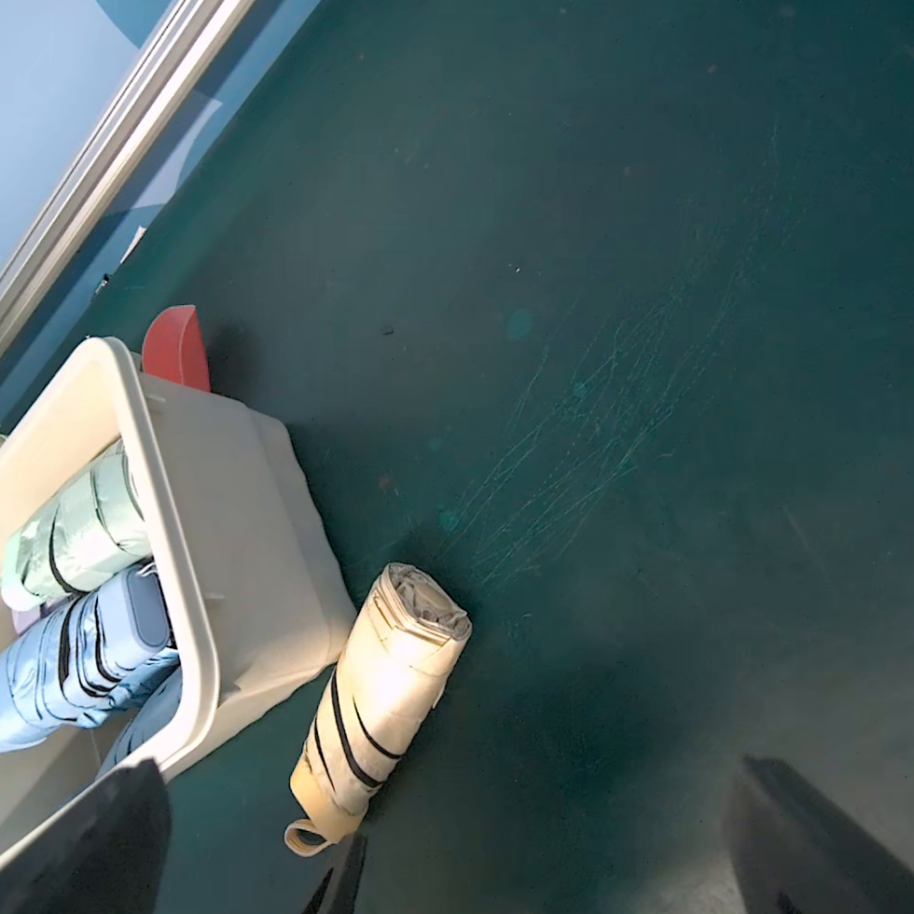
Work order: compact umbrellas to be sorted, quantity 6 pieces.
Judging by the image, how wide do you think the umbrella at 383,691 is?
5.9 cm
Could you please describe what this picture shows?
A cream folded umbrella lies on a scuffed dark green surface beside a white bin holding more folded umbrellas, with a red object behind the bin and gripper fingers at the bottom edge.
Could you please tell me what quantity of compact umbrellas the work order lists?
6 pieces.
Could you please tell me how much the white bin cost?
The photo can't show its price.
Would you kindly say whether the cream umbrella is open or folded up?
Folded up.
